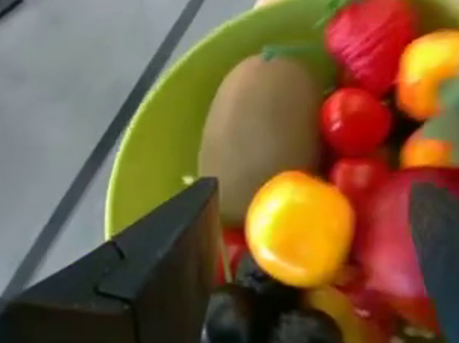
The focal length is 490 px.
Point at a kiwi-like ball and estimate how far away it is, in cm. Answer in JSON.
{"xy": [259, 134], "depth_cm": 17.4}
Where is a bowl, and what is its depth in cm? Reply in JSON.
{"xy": [142, 157], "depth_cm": 19.3}
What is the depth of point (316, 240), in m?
0.140
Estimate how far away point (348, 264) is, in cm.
14.5
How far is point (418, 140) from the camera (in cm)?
15.0
